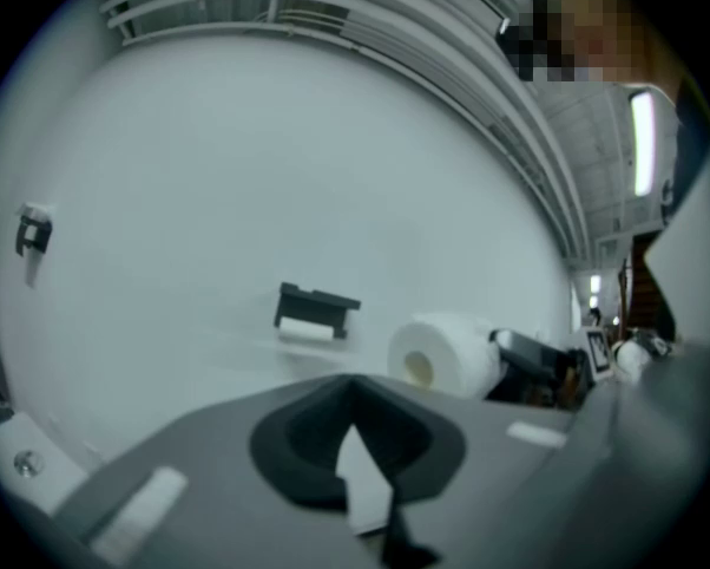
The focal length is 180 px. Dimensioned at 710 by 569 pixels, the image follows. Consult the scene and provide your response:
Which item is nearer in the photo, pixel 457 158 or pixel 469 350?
pixel 469 350

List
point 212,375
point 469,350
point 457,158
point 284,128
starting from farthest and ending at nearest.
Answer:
point 457,158
point 284,128
point 212,375
point 469,350

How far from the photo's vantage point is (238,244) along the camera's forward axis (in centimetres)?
38.7

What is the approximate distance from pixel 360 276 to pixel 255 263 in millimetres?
277

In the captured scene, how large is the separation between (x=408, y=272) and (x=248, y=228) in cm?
48.1

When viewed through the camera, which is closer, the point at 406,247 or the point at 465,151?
the point at 406,247

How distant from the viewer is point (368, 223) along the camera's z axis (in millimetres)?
528

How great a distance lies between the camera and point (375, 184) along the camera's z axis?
559 millimetres

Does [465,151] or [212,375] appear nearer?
[212,375]

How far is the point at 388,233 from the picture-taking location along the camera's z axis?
55.0 centimetres

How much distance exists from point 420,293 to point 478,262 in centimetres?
40.1

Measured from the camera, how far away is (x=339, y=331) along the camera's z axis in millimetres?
377

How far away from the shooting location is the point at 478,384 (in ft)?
0.42

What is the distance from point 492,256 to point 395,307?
0.67 m

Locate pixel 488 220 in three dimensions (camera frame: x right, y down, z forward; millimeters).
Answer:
(737, -355, 822)

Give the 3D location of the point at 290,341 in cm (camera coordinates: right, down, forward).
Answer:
(-15.5, 13.9, 40.4)

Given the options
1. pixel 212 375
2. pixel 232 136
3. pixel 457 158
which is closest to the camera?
pixel 212 375

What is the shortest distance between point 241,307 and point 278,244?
0.589 feet

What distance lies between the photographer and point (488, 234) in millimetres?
796

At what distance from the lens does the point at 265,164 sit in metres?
0.43

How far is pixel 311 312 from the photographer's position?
0.42m

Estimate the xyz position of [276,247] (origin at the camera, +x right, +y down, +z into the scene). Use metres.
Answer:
(-0.197, -0.094, 0.421)

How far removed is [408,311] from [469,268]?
0.39m
